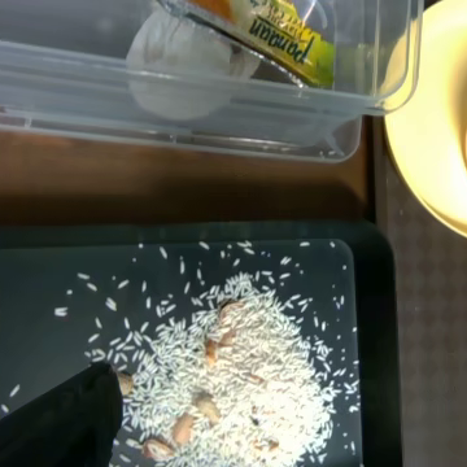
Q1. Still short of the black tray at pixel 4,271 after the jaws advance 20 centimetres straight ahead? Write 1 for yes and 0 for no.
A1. 0

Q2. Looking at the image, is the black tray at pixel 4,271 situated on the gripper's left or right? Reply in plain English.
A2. I'd say left.

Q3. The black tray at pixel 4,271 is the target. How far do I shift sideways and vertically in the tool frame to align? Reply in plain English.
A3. Move the gripper 16.5 centimetres left and 5.1 centimetres down.

